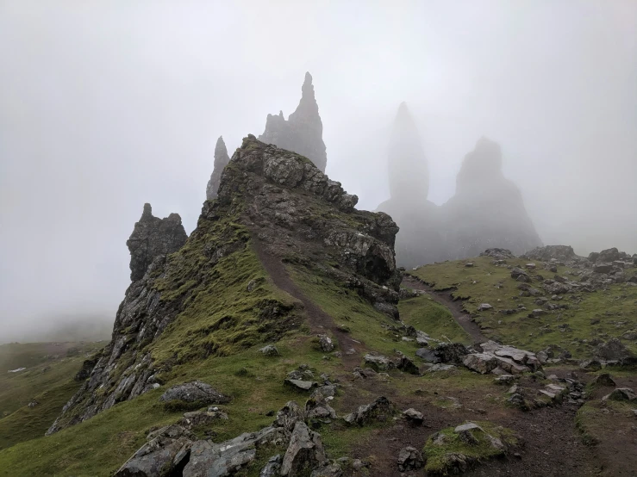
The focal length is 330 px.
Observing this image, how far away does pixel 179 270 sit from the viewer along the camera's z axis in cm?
7388

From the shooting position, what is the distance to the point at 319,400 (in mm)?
22891

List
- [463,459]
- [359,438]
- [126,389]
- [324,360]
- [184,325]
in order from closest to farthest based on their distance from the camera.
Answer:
1. [463,459]
2. [359,438]
3. [324,360]
4. [126,389]
5. [184,325]

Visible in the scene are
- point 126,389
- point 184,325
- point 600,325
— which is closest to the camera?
point 126,389

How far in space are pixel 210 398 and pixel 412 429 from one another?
14335 millimetres

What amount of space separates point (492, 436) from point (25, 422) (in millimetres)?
95176

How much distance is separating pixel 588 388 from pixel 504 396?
924cm

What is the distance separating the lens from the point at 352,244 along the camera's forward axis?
234ft

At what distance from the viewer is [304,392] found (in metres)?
26.2

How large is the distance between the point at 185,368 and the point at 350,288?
34444 millimetres

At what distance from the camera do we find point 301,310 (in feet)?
143

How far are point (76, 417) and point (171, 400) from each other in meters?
47.8

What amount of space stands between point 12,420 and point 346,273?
80.0m

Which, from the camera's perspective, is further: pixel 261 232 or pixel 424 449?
pixel 261 232

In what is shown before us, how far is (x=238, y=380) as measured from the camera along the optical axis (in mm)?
27469

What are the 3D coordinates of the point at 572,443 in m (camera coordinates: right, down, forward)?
(14.22, 11.50, 18.38)

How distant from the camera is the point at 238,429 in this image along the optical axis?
20.1 metres

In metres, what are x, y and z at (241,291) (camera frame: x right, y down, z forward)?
(-12.07, 8.34, 51.69)

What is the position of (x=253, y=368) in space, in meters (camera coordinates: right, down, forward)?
(-5.93, 11.91, 30.16)

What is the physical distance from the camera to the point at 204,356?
37344mm

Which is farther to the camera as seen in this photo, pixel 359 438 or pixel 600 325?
pixel 600 325

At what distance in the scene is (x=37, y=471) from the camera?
20.2 meters

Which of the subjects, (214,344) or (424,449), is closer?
(424,449)
